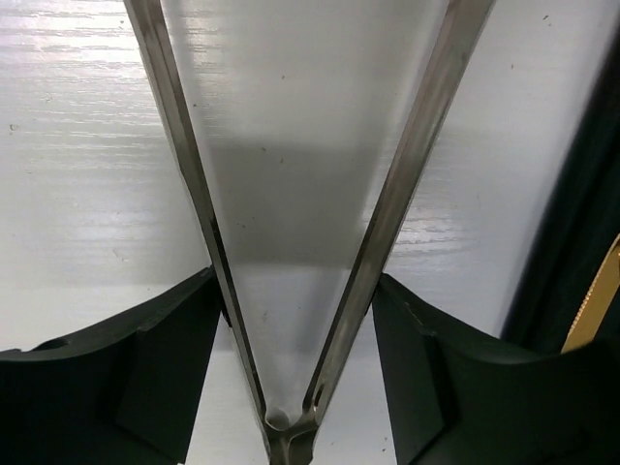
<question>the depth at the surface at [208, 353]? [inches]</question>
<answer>5.4in or so.</answer>
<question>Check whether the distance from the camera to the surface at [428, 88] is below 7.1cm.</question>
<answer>No</answer>
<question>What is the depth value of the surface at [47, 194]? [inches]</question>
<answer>Close to 5.1in.</answer>
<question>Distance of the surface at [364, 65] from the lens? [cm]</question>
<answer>Estimated at 12.3cm.</answer>
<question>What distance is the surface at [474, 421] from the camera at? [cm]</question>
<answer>5.8cm from the camera.</answer>
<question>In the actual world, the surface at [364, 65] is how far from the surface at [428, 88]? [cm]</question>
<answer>About 2.4cm, straight-line.</answer>
